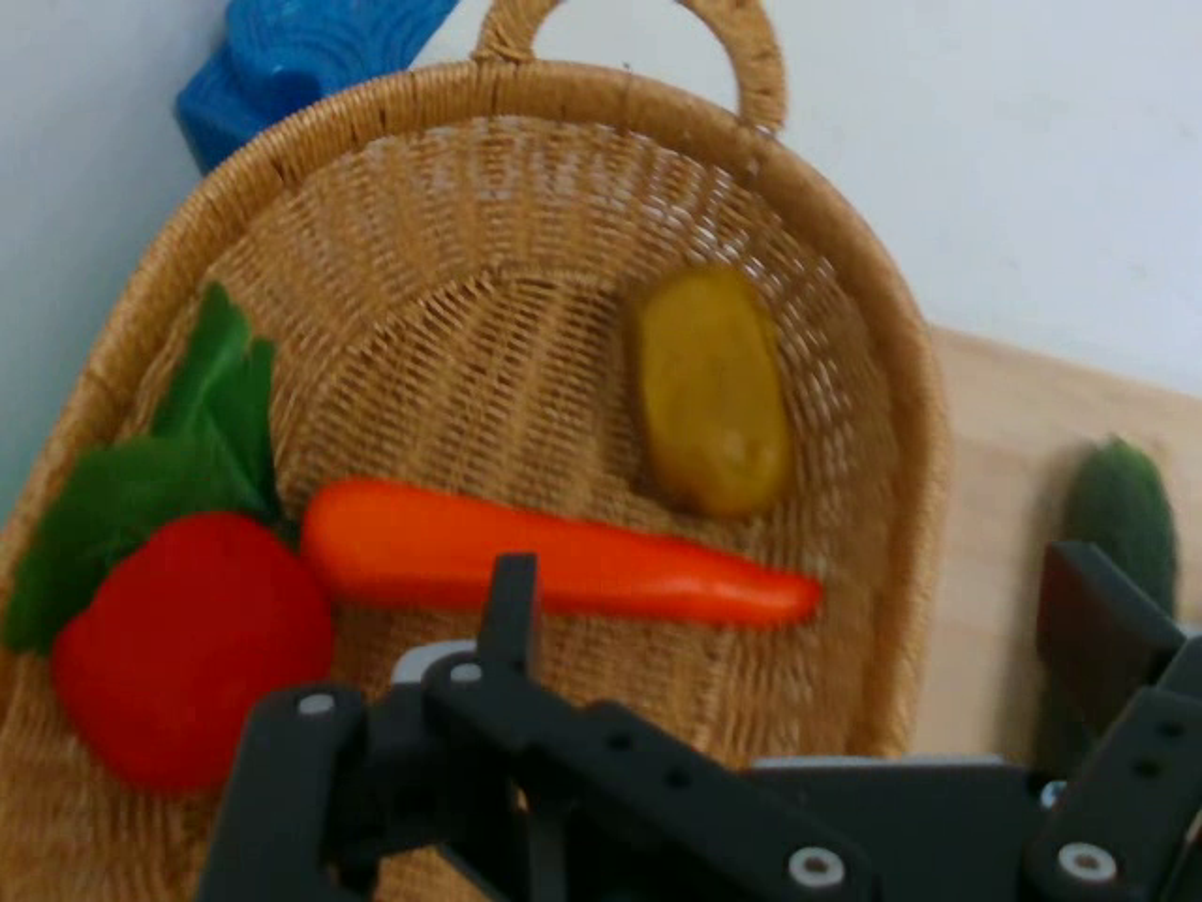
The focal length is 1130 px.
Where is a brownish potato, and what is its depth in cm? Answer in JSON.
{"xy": [710, 391], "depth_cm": 38.4}
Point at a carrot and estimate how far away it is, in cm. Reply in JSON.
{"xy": [564, 559], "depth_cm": 38.1}
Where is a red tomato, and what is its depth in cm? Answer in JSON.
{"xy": [181, 649], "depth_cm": 32.8}
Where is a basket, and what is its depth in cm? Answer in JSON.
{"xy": [470, 209], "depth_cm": 44.2}
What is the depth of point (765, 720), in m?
0.381
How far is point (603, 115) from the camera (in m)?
0.413
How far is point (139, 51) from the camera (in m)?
0.566
